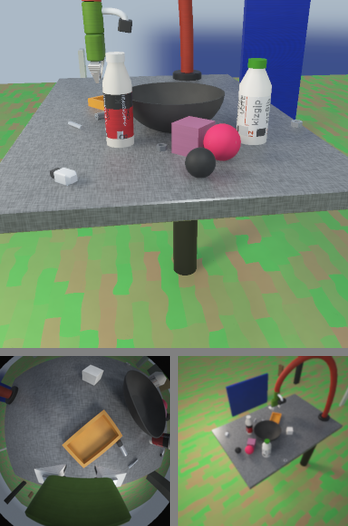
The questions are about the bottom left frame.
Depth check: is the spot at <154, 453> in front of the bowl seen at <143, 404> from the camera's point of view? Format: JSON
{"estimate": false}
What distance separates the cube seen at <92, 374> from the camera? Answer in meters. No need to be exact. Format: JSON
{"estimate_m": 0.10}
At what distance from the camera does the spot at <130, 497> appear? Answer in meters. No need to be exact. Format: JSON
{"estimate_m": 1.26}
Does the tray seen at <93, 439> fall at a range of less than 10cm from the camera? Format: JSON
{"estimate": false}
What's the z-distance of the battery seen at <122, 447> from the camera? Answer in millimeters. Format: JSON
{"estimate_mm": 156}
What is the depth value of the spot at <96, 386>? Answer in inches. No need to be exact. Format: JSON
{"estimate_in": 6}
